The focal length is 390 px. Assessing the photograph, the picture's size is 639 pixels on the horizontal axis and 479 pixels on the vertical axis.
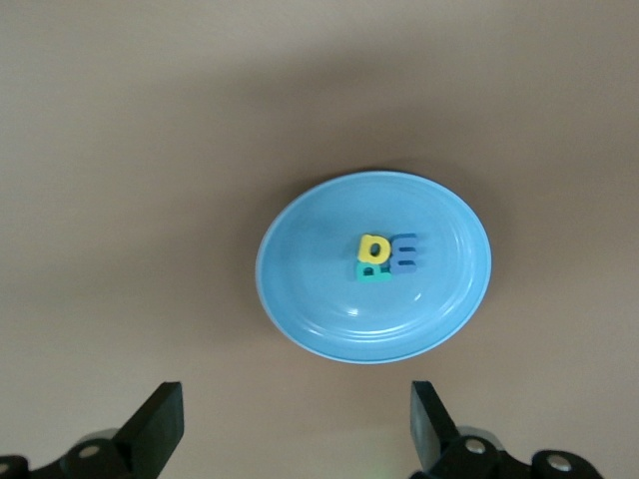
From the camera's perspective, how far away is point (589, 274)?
35.0 centimetres

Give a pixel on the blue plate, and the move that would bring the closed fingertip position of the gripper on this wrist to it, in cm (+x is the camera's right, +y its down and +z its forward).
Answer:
(319, 298), offset (0.8, -1.2, 18.7)

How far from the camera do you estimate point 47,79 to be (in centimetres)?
26.6

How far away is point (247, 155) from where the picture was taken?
293 mm

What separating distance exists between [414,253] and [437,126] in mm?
105

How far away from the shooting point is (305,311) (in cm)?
35.3

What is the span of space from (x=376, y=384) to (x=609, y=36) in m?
0.36

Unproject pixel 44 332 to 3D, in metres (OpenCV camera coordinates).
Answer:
(-0.277, 0.089, 0.382)

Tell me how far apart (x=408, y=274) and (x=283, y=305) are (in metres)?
0.11

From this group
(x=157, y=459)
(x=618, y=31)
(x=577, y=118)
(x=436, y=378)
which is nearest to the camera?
(x=157, y=459)

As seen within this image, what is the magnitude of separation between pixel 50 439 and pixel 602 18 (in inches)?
26.70

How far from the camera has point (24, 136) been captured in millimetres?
285

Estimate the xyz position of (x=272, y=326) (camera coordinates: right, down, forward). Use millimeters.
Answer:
(-49, 81, 378)

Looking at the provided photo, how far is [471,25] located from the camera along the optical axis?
251 millimetres

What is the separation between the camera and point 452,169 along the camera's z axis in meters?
0.30

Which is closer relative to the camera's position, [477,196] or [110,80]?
[110,80]

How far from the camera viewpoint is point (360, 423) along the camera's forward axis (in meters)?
0.45

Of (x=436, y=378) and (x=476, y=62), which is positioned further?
(x=436, y=378)
